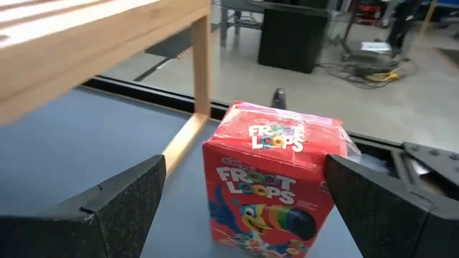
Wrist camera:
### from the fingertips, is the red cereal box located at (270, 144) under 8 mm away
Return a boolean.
False

